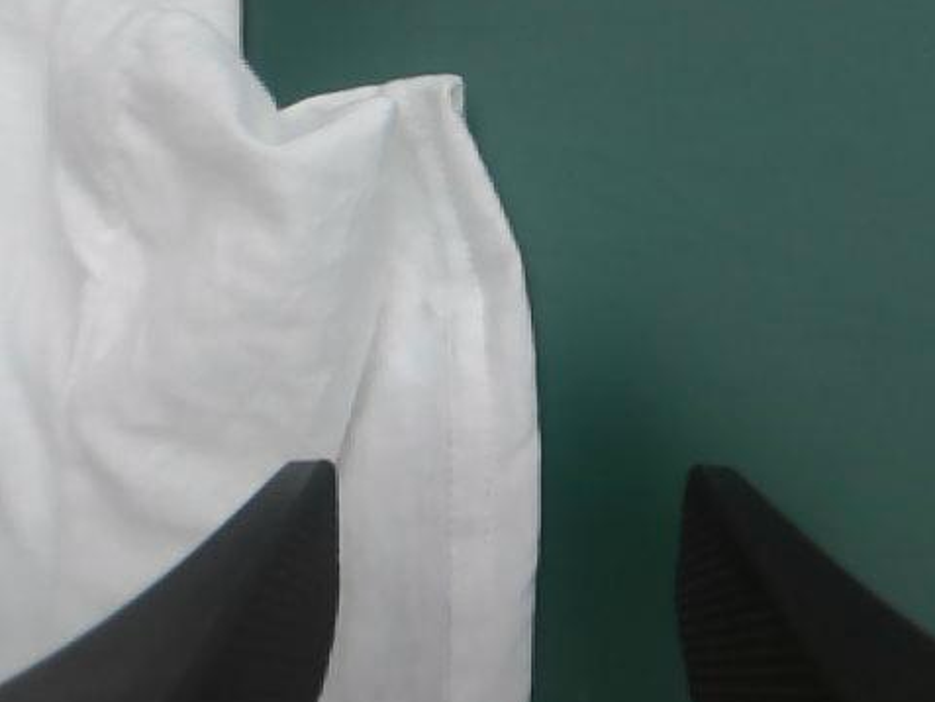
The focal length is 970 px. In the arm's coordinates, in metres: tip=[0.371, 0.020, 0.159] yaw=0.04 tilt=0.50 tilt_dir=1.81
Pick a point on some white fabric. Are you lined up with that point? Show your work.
White fabric: at (157, 285)
Where the gripper would land: (541, 483)
Offset right in the picture ≈ -0.084 m
Offset up in the picture ≈ 0.040 m
Picture right, in the arm's axes = (cos(yaw), sin(yaw)) = (cos(0.04), sin(0.04)) = (0.999, 0.040)
Picture up, in the arm's axes = (-sin(yaw), cos(yaw)) = (-0.040, 0.999)
Move = offset right × picture right + offset up × picture up = -0.084 × (0.999, 0.040) + 0.040 × (-0.040, 0.999) = (-0.086, 0.037) m
New position = tip + move = (0.371, 0.020) + (-0.086, 0.037) = (0.285, 0.057) m
Length of the move = √((-0.086)² + 0.037²) = 0.094 m
Lined up (within 0.02 m)? 0.094 ≥ 0.02, so no
